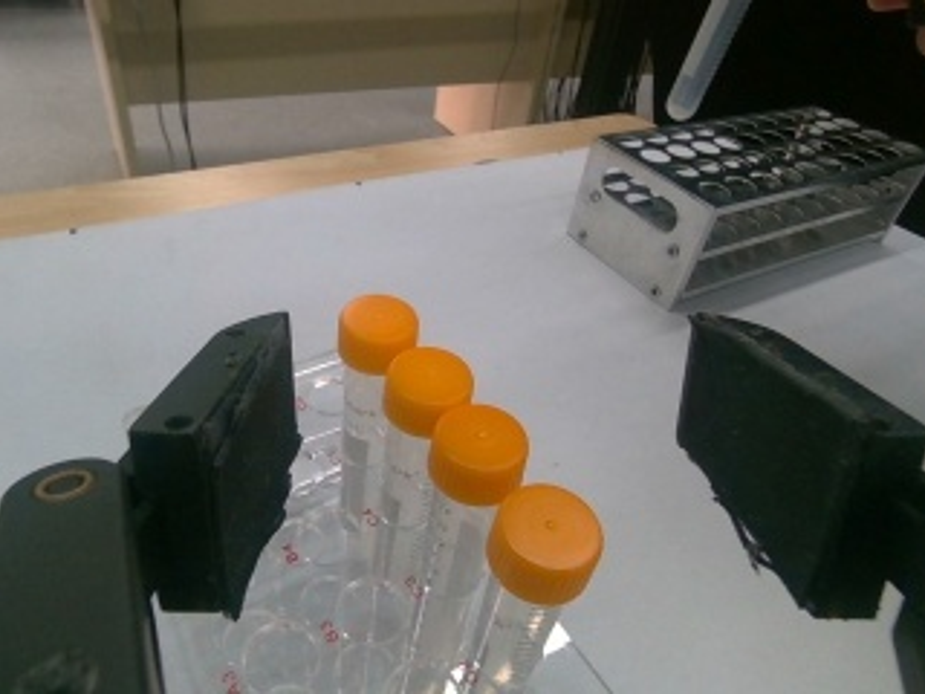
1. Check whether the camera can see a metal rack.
yes
